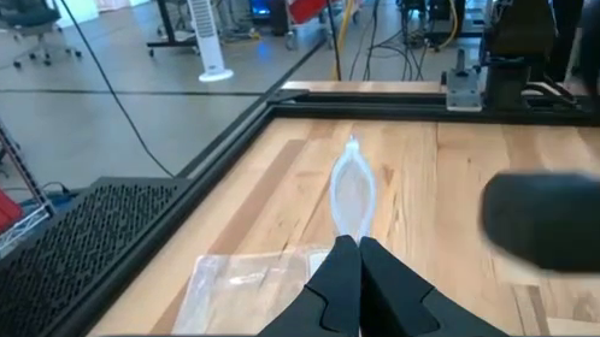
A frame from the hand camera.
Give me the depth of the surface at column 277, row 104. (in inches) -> 26.7 inches
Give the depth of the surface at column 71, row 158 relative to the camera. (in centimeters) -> 237.6 centimeters
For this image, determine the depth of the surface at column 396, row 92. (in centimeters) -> 69.9 centimeters
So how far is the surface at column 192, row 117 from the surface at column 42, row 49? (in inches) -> 120.8 inches
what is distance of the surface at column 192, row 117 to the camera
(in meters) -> 2.707 meters
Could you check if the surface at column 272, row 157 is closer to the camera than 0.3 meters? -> nope
